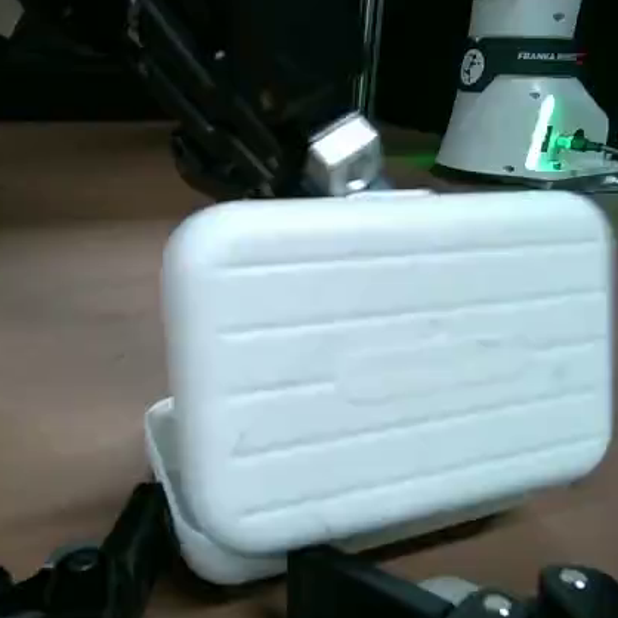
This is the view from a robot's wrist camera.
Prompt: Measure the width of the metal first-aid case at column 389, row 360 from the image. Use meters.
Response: 0.070 m.

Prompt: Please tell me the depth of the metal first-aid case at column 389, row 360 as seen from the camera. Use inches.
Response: 4.6 in.

